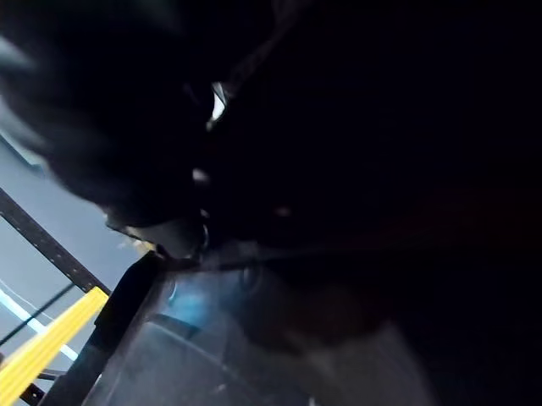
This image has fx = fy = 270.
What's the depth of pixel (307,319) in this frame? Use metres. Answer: 0.076 m
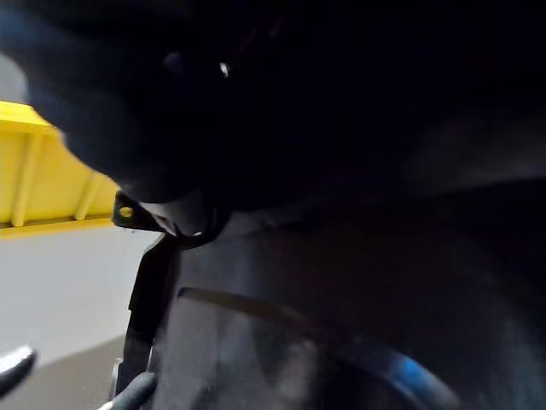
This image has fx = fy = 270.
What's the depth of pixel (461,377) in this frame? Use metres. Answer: 0.113 m
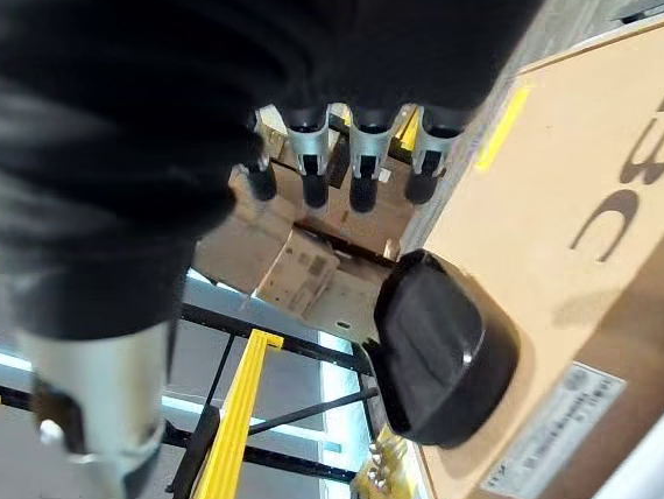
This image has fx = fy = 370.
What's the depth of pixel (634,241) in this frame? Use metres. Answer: 0.224 m
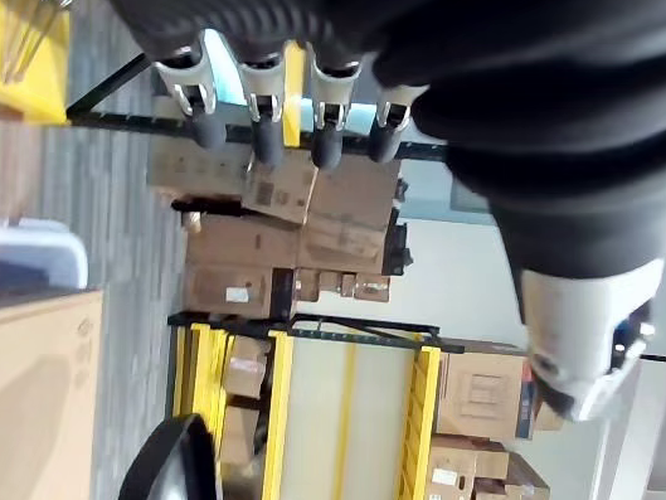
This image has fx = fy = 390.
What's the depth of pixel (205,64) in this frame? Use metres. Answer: 0.147 m
